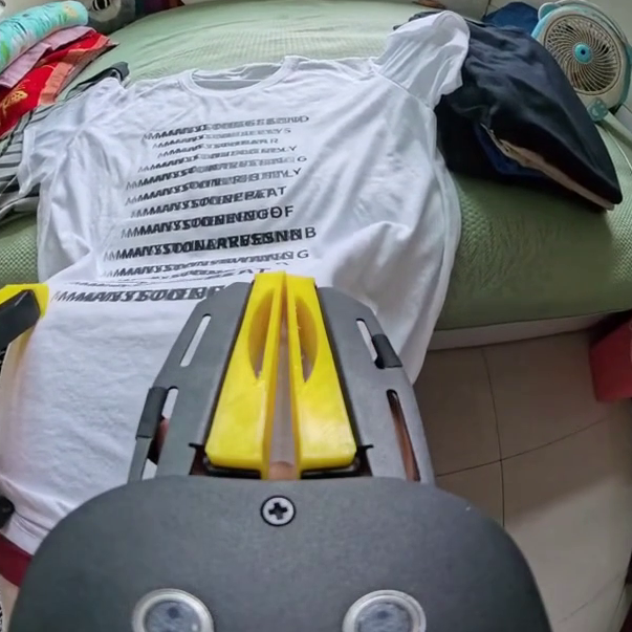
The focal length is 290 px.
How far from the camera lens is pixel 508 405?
0.70 meters

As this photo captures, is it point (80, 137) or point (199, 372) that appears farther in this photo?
point (80, 137)

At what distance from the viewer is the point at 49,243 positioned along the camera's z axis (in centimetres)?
28.3

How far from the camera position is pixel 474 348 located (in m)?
0.74

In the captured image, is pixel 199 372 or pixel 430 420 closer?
pixel 199 372

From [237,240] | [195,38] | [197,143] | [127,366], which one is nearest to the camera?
[127,366]

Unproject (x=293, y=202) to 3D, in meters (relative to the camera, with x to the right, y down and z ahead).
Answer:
(-0.022, -0.120, 0.295)

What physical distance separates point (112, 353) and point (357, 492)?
17.7 centimetres

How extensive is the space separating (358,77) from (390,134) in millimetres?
204

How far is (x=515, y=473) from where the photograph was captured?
63.6 centimetres

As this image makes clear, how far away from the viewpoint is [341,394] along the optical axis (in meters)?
0.08

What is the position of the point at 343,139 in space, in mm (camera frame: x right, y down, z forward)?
(39, -222, 332)

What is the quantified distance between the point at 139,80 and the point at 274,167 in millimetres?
495

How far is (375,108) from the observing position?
0.35m

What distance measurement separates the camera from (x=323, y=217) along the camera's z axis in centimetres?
29.3

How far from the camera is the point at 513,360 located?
73.7 cm

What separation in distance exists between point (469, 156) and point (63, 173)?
0.56m

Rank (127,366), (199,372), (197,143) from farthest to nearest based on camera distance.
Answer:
(197,143), (127,366), (199,372)

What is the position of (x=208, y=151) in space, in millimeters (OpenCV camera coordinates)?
(-141, -217, 332)

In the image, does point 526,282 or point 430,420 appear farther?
point 430,420

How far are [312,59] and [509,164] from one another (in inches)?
17.89

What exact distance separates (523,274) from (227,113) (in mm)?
475

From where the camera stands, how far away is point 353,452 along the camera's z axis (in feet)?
0.21
